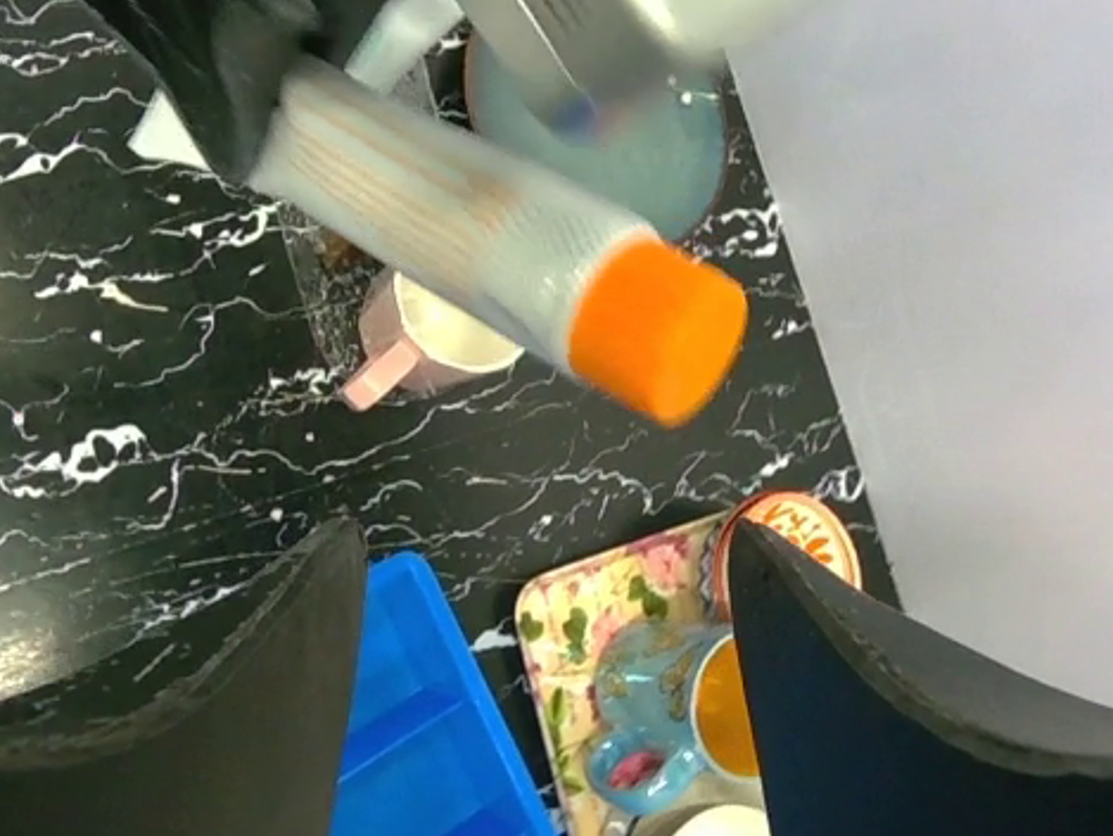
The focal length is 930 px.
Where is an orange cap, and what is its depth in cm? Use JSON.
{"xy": [660, 317], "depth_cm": 15.1}
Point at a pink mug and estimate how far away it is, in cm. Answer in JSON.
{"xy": [423, 345], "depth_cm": 46.4}
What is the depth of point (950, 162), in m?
0.61
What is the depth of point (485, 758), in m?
0.51
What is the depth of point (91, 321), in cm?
50.0
